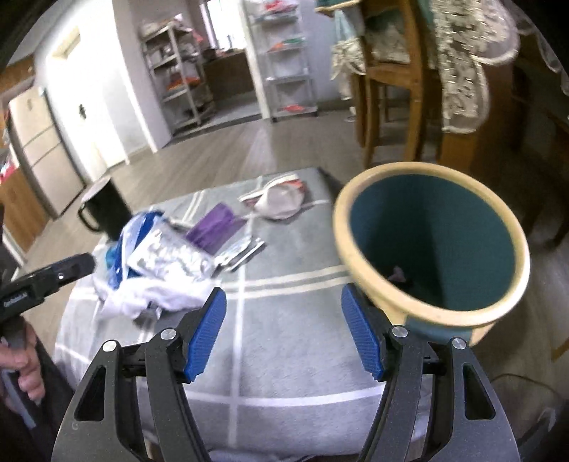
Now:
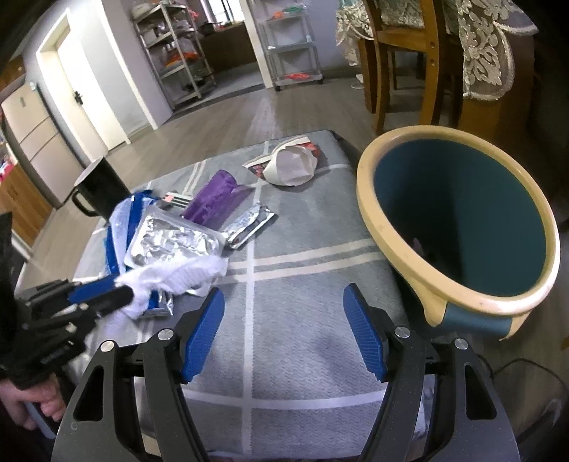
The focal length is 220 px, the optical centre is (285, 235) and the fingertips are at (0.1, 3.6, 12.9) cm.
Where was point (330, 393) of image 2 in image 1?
[306, 392]
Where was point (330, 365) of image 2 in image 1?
[306, 369]
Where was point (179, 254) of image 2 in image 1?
[181, 272]
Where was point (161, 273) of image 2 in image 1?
[160, 285]
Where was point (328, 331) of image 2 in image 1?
[306, 340]
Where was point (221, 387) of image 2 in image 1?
[211, 387]
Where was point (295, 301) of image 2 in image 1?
[278, 316]
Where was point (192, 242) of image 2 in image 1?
[191, 261]
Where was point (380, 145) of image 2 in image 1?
[358, 182]
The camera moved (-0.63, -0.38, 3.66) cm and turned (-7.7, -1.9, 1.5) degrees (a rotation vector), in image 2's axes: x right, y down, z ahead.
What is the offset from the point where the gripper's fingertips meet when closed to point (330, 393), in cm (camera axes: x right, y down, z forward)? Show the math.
Same point in image 1: (306, 392)
Lens distortion: large, but it mostly cancels out here
Without the rotation = (306, 392) rotated by (7.7, 1.9, -1.5) degrees = (315, 351)
Parallax in y = 351 - 393 = -42 px
Pixels from centre = 351 - 235 = 116 px
Depth = (focal length · move down - pixels from centre · move ahead) / parallax = (220 · (-0.38) - 116 · 3.66) / (-42) = (-83.6 - 424.56) / (-42) = -508.16 / (-42) = 12.1 cm
Right of the camera ≈ 3.1 cm
Down from the camera ≈ 11.0 cm
Offset = (right, down, depth) - fingertips = (3.1, 11.0, 12.1) - (0.1, 3.6, 12.9) = (3.0, 7.4, -0.8) cm
Between the fingers? no
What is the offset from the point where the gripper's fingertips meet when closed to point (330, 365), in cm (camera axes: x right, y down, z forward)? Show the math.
Same point in image 1: (306, 369)
Lens distortion: large, but it mostly cancels out here
Without the rotation = (306, 369) rotated by (7.7, 1.9, -1.5) degrees = (315, 331)
Parallax in y = 331 - 365 = -34 px
Pixels from centre = 331 - 235 = 96 px
Depth = (focal length · move down - pixels from centre · move ahead) / parallax = (220 · (-0.38) - 96 · 3.66) / (-34) = (-83.6 - 351.36) / (-34) = -434.96 / (-34) = 12.8 cm
Right of the camera ≈ 3.1 cm
Down from the camera ≈ 8.9 cm
Offset = (right, down, depth) - fingertips = (3.1, 8.9, 12.8) - (0.1, 3.6, 12.9) = (3.0, 5.3, -0.1) cm
Between the fingers? no
